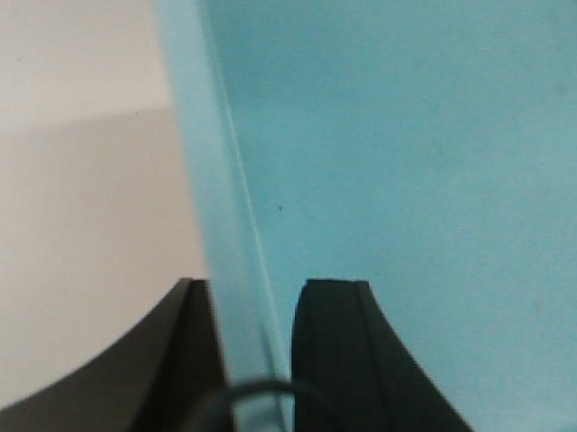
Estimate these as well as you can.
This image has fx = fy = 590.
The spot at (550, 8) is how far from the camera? 195 mm
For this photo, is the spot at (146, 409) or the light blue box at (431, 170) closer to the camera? the spot at (146, 409)
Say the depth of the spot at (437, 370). 195 mm
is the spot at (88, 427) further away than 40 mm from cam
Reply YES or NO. YES
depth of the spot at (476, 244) 196 mm
